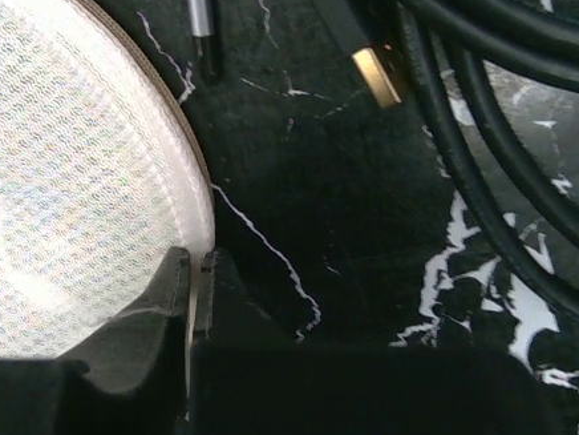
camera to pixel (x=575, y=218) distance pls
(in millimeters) 124 mm
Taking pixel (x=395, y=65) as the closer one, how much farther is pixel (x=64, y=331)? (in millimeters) 55 mm
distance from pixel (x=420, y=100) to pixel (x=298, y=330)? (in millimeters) 71 mm
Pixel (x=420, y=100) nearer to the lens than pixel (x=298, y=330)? Yes
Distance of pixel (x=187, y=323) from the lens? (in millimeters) 111 mm
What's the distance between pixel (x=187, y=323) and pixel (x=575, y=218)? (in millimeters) 81 mm
